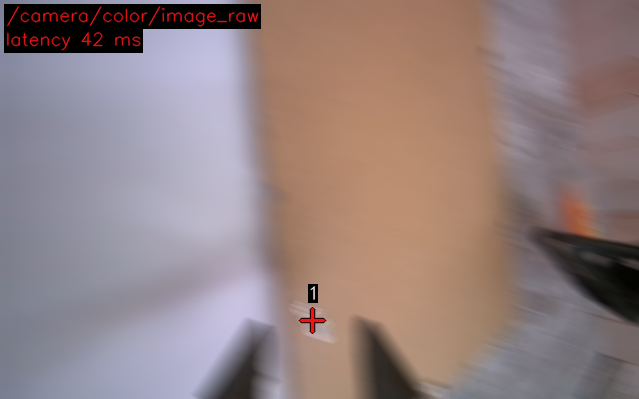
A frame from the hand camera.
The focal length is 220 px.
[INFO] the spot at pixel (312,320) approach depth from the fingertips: 3.9 cm
